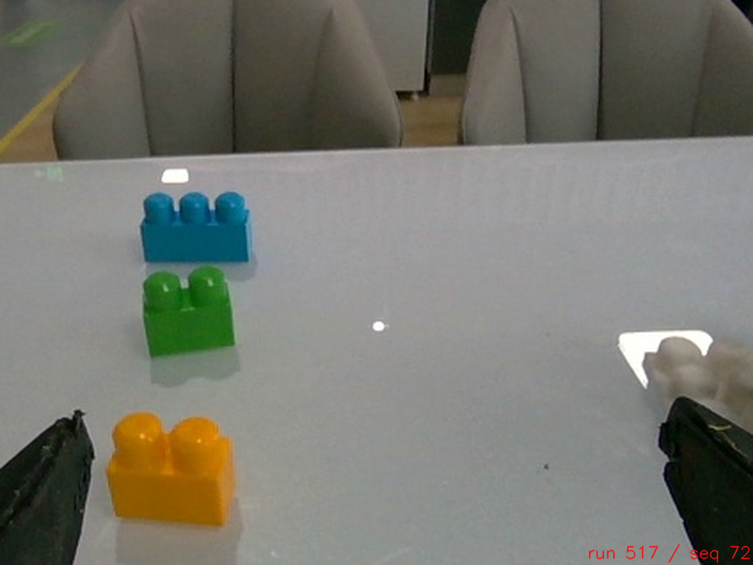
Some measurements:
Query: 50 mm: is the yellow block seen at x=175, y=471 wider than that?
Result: yes
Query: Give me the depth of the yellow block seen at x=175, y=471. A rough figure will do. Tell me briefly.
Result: About 381 mm.
